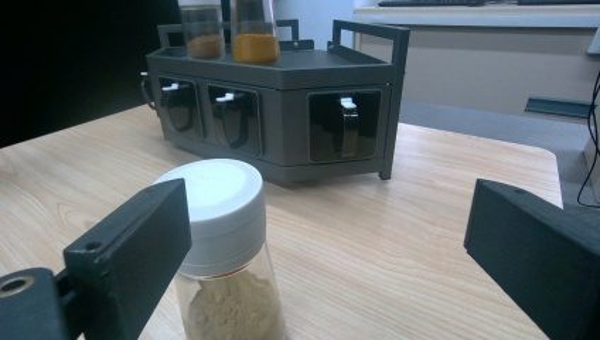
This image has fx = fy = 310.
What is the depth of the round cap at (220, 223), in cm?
17.2
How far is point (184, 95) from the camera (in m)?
0.422
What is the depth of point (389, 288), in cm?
26.0
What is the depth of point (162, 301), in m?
0.254
